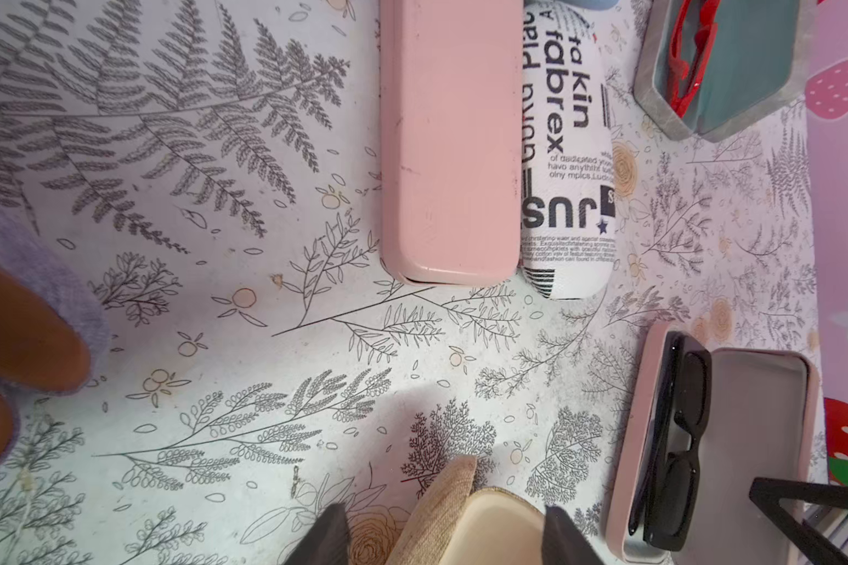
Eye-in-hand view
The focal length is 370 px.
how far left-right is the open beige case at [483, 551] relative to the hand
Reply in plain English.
With respect to the gripper tips, the lateral displacement of the open beige case at [483, 551] is 15 mm to the right.
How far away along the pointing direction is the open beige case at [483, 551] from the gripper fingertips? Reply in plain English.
The approach-axis offset between the TCP and the open beige case at [483, 551] is 61 mm.
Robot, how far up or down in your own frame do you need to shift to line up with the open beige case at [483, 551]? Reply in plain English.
On the wrist cam picture, the open beige case at [483, 551] is away from where the fingers aim, vertically, by 112 mm down.
